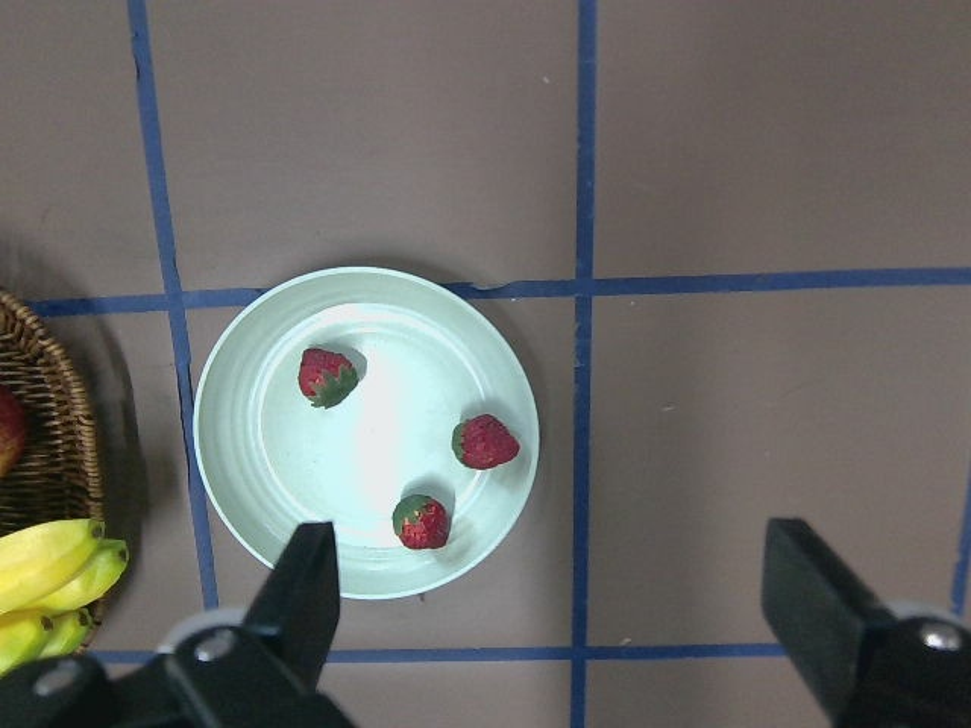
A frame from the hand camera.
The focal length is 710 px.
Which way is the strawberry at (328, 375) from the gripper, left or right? Left
